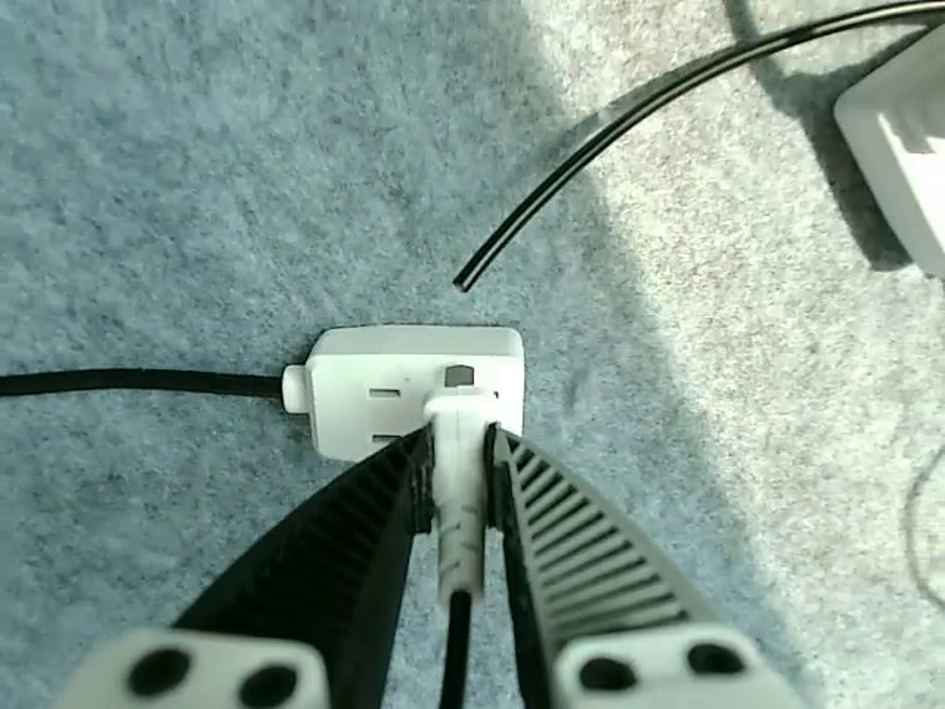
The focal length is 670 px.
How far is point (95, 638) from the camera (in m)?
0.201
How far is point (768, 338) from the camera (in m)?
0.169
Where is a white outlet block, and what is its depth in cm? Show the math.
Pixel: (362, 387)
Edges: (284, 399), (523, 382)
Apparent span = sqrt((523 - 284)^2 + (399 - 382)^2) = 240 px
True span: about 5.8 cm
Distance from the camera = focal length * true span / apparent span = 670 * 5.8 / 240 = 16.2 cm
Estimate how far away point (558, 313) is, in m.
0.164
